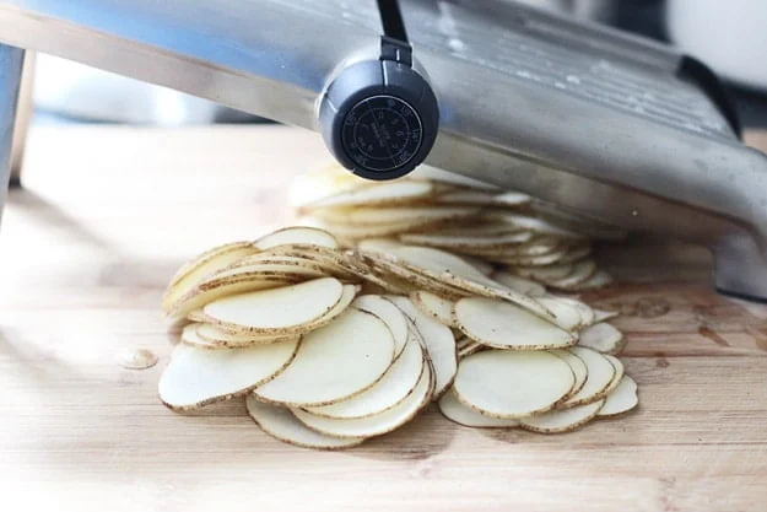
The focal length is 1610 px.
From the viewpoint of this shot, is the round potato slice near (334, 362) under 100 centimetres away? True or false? True
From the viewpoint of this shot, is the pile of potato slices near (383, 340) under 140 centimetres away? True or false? True
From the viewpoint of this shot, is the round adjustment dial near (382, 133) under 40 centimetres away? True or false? False
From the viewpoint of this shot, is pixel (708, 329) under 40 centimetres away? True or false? False
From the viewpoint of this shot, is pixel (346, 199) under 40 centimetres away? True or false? False
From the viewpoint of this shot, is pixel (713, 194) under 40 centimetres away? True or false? False
